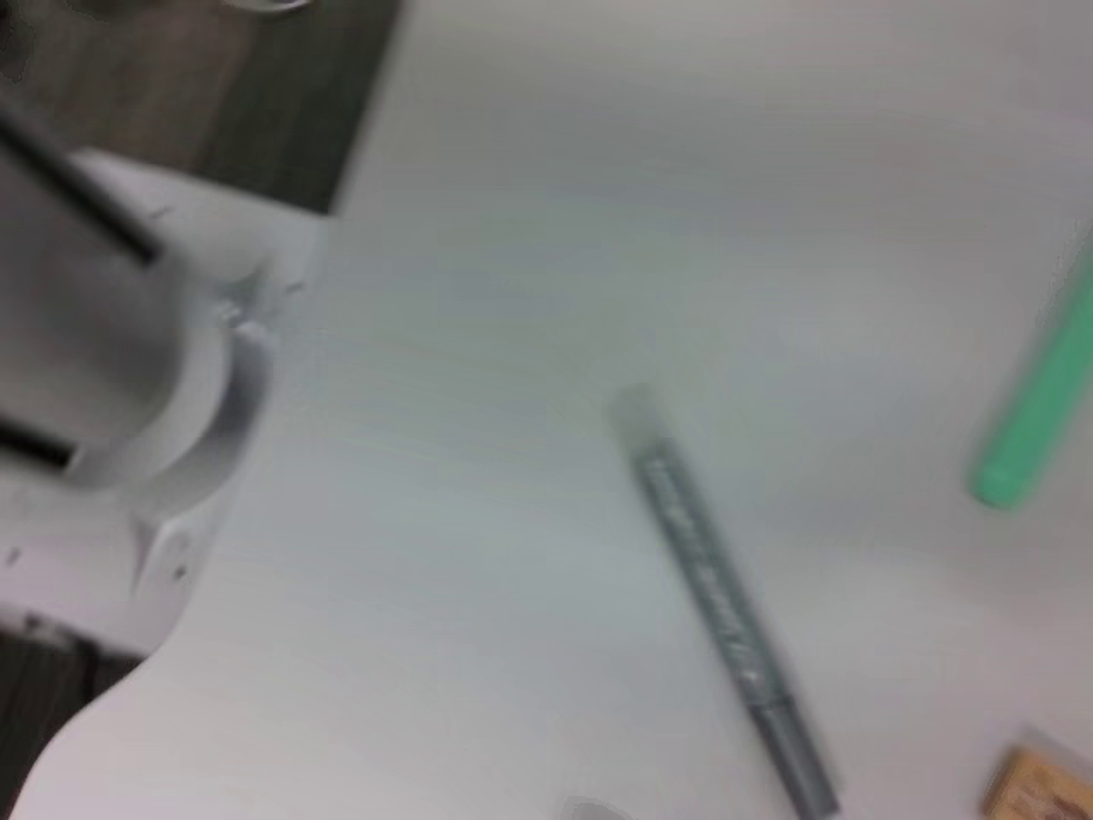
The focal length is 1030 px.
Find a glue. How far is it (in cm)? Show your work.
Location: (726, 617)
Endpoints: (700, 617), (746, 595)
Apparent span = √((746 - 700)² + (617 - 595)²) = 51 px
Real span ≈ 1.5 cm
Distance from the camera = focal length × real span / apparent span = 1030 × 1.5 / 51 = 30.3 cm
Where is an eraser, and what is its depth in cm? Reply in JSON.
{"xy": [1034, 791], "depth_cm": 28.5}
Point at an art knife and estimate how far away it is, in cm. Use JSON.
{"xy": [1040, 402], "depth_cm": 31.4}
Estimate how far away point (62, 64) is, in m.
1.27
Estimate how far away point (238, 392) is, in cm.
81.3
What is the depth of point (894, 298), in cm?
32.9
